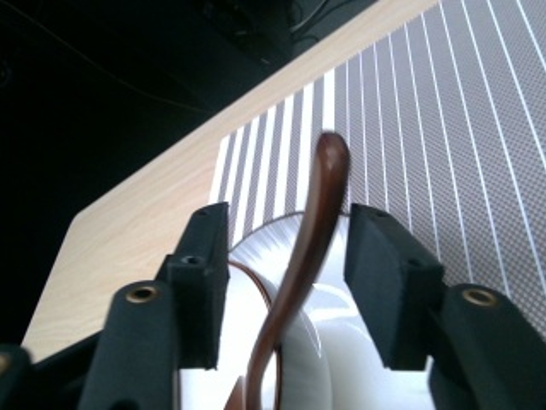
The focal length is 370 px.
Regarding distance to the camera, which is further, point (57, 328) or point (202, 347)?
point (57, 328)

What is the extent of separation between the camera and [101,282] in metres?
0.479

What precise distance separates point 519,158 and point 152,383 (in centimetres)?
19.5

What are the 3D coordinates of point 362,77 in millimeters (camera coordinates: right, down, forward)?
(69, -98, 290)

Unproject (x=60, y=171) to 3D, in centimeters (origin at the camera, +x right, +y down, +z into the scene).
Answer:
(-76.2, -11.9, 128.3)

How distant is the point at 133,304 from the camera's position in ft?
0.209

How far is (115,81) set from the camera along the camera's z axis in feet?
4.574

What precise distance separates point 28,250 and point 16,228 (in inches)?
3.15

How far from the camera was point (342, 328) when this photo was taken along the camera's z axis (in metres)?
0.199

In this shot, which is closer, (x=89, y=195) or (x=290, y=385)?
(x=290, y=385)

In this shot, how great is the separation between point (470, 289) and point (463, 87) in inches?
7.39

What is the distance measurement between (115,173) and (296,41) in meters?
1.050

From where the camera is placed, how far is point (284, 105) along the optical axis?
35.3cm

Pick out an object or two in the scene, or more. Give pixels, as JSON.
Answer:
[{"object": "handle", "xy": [323, 193]}]

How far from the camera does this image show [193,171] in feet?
1.401

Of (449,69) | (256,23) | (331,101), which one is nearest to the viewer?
(449,69)

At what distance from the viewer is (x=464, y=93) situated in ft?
0.720

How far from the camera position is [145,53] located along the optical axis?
138.3cm
